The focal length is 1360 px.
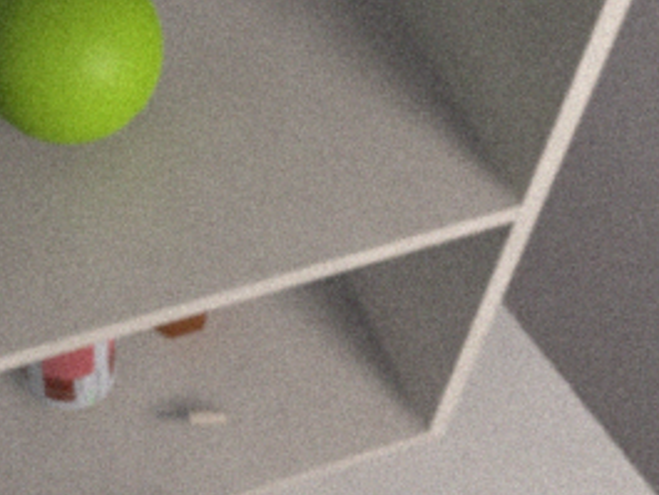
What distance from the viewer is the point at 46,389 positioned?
736 millimetres

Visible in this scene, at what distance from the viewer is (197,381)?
0.780 meters

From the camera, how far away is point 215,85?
624mm

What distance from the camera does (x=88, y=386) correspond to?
737 mm

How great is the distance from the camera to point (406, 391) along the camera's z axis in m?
0.794

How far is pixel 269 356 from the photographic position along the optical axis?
796mm

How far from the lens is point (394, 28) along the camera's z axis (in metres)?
0.657
